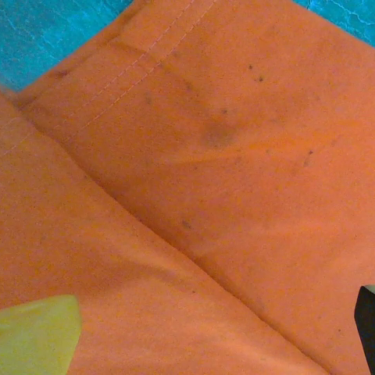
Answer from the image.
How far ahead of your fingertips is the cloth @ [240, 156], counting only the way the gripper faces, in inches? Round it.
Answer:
3
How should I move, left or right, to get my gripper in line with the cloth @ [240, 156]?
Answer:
right
